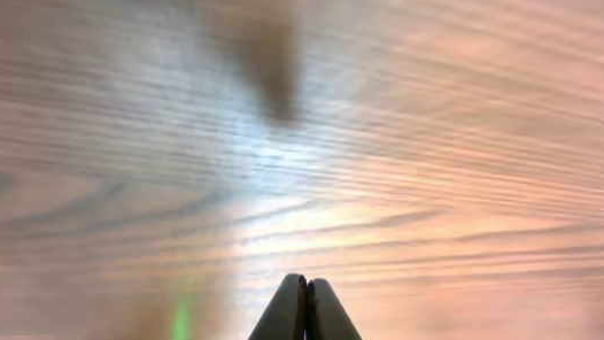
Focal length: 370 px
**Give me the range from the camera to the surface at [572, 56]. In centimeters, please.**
about 10.4 centimeters

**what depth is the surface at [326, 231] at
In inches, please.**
about 5.9 inches

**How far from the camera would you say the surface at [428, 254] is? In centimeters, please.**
about 17.2 centimeters

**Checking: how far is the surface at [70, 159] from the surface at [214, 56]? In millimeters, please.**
about 56 millimeters

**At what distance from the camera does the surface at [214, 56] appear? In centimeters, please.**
about 9.4 centimeters

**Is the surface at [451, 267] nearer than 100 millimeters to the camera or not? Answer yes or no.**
no

